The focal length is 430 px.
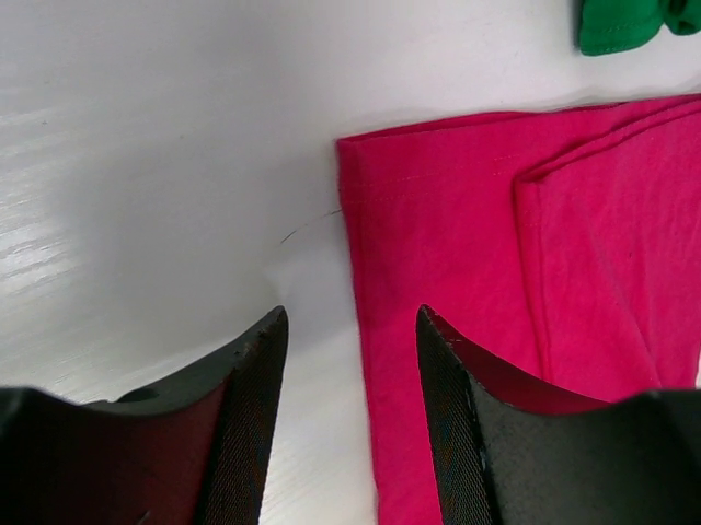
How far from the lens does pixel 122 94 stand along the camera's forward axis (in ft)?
0.383

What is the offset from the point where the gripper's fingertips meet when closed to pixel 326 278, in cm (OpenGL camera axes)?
(-0.8, 1.3, -0.8)

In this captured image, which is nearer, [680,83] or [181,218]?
[181,218]

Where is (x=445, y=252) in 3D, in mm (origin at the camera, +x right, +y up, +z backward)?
(38, 6, -179)

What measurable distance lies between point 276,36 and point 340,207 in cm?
5.8

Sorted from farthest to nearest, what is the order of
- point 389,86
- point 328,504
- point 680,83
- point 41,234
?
1. point 680,83
2. point 328,504
3. point 389,86
4. point 41,234

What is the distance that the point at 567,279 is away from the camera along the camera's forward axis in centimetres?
21.4

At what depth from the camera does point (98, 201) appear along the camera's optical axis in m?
0.119

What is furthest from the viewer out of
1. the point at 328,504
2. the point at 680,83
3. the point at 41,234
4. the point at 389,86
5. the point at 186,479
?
the point at 680,83

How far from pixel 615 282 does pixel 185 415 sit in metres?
0.237

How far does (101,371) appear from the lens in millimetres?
128

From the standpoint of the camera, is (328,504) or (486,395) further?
(328,504)

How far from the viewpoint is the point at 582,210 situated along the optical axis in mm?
211

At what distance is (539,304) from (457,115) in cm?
10.2

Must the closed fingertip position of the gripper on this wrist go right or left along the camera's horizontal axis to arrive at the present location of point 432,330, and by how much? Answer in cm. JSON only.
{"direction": "right", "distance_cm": 2.4}

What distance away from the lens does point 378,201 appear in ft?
0.514

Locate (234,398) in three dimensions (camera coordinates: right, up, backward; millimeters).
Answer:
(-24, -27, -87)

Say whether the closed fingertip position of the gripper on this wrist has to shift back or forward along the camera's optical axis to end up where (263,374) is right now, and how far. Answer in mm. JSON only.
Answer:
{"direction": "back", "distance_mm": 37}

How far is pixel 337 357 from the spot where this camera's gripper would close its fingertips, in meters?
0.025

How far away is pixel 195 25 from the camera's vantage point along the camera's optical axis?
0.122 metres

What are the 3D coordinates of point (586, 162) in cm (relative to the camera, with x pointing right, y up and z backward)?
(11.1, 5.0, -20.3)

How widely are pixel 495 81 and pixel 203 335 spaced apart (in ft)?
0.496

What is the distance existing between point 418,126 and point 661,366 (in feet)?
0.811

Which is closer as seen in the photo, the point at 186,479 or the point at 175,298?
the point at 186,479

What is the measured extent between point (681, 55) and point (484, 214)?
162mm

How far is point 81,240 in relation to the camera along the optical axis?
0.119 meters

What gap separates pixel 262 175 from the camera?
0.139 meters
